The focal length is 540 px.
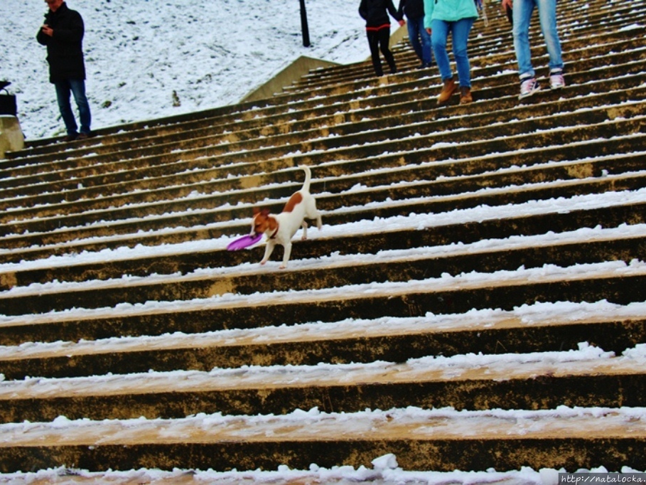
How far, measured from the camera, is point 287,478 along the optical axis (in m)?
2.40

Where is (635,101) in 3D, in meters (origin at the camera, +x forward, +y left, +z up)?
(4.65, -2.74, 1.24)

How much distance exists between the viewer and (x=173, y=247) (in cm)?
452

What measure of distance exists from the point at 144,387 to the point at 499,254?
2.13m

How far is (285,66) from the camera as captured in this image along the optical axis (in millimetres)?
10740

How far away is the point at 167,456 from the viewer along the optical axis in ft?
8.54

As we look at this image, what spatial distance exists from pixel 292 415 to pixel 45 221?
430cm

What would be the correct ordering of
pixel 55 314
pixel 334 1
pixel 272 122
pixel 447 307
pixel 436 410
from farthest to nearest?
pixel 334 1 > pixel 272 122 > pixel 55 314 > pixel 447 307 > pixel 436 410

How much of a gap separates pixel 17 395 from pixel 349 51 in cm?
1534

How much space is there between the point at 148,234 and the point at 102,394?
6.82 feet

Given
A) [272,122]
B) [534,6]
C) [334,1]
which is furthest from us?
[334,1]

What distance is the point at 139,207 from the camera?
5.47 metres

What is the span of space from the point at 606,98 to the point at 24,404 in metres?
5.07

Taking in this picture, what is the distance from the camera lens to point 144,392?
2909 millimetres

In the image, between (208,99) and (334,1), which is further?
(334,1)

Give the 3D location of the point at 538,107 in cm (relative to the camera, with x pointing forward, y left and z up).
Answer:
(499, -202, 126)

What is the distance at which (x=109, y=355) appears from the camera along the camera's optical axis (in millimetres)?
3251

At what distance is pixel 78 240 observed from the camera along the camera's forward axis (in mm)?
5223

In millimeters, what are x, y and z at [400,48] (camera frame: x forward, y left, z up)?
(11089, -1603, 4017)

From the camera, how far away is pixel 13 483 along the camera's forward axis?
272cm

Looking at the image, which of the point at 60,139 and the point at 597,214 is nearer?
the point at 597,214

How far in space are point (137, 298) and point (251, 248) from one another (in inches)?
34.2
